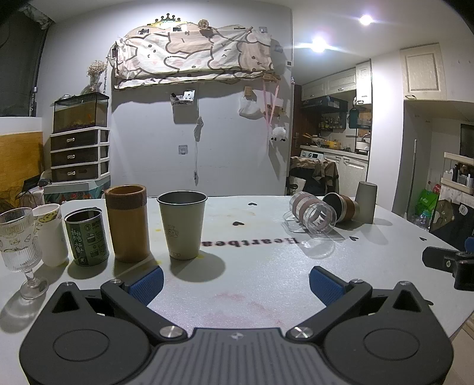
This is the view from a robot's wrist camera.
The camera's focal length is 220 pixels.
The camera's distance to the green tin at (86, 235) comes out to 11 inches.
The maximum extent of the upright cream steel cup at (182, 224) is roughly 5 inches.
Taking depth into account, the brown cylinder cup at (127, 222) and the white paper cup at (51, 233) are 5 inches apart.
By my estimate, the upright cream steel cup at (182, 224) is 13 inches from the camera.
